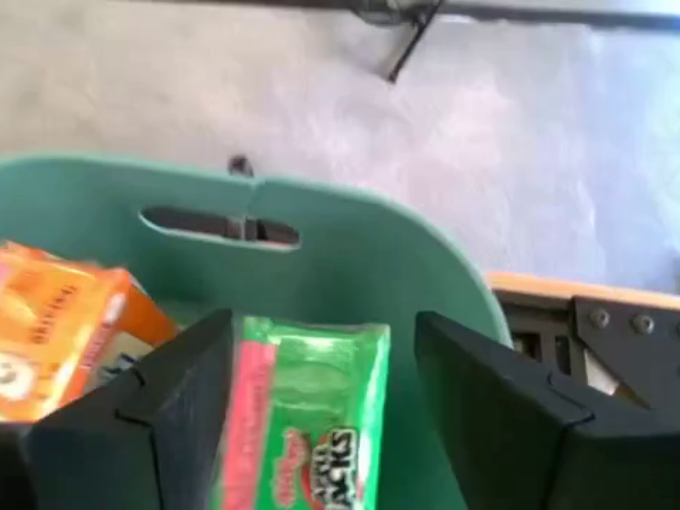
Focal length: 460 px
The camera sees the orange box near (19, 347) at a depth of 116 mm.
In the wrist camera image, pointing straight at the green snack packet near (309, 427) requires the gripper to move down.
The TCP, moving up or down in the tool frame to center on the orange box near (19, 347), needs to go 8 mm down.
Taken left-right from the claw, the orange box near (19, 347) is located 78 mm to the left.
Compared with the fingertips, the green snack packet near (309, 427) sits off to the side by 5 mm to the left.
